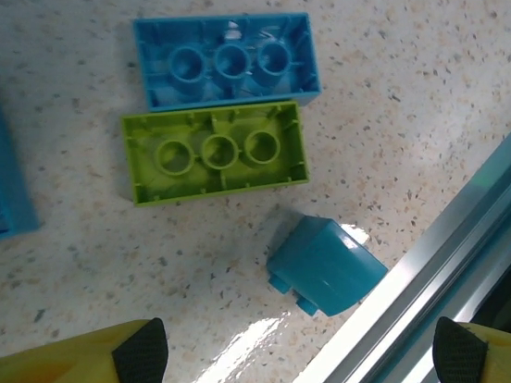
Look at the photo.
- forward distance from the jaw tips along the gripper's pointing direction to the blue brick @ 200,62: 7.1 cm.
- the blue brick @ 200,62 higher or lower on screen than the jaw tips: Higher.
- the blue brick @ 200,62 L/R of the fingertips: Left.
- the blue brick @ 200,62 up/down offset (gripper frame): 6.1 cm up.
